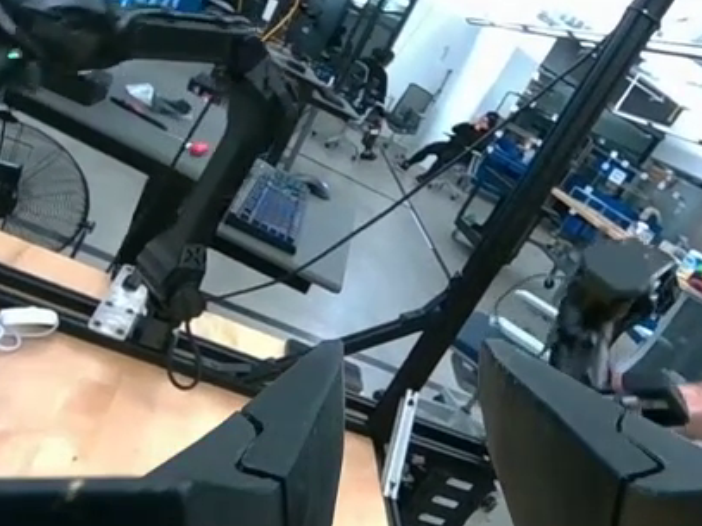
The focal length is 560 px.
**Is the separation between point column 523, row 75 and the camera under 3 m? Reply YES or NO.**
NO

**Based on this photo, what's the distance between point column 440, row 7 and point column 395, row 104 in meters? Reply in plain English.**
Point column 440, row 7 and point column 395, row 104 are 0.98 m apart.

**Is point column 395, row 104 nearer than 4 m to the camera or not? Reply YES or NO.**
NO

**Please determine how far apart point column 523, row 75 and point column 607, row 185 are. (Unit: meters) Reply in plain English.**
The distance separating point column 523, row 75 and point column 607, row 185 is roughly 1.36 m.

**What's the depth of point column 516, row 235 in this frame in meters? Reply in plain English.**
Point column 516, row 235 lies at roughly 0.74 m from the camera.

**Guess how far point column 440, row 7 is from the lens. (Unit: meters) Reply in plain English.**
Point column 440, row 7 is at a depth of 5.23 m.

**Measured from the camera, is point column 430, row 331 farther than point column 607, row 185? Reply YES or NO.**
NO

